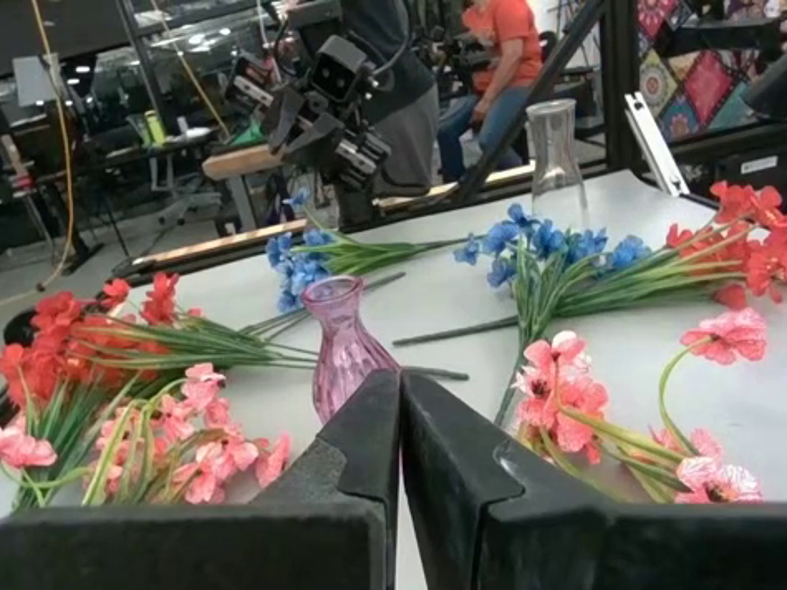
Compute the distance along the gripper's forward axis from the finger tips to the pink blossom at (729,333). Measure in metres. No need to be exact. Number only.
0.16
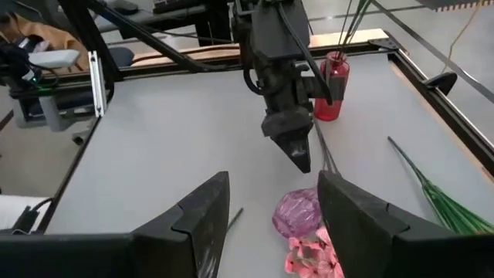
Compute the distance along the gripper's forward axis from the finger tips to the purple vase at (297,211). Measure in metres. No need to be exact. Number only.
0.18
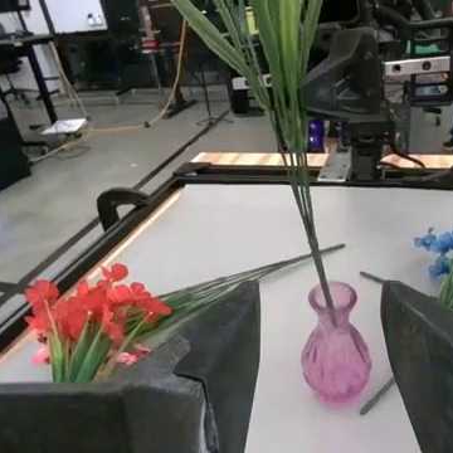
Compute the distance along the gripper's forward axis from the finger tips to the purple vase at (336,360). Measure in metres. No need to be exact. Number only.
0.18
